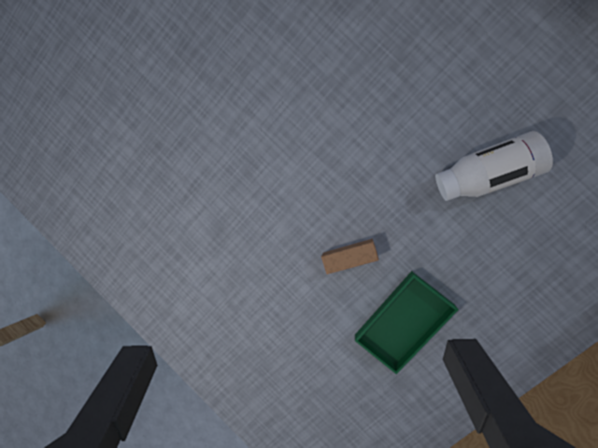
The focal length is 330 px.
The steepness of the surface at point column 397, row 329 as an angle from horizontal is 0°.
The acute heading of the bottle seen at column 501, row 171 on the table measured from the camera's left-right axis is 22°.
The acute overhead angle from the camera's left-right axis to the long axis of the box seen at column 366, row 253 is 18°.
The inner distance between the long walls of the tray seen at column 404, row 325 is 56 mm.
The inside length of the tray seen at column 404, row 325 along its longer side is 100 mm.
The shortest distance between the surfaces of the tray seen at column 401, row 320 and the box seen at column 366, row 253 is 40 mm.
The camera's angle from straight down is 13°.
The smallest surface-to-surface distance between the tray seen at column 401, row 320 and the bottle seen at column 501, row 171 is 88 mm.
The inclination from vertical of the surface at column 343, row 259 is 90°.
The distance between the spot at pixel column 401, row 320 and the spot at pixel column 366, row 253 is 97 mm.
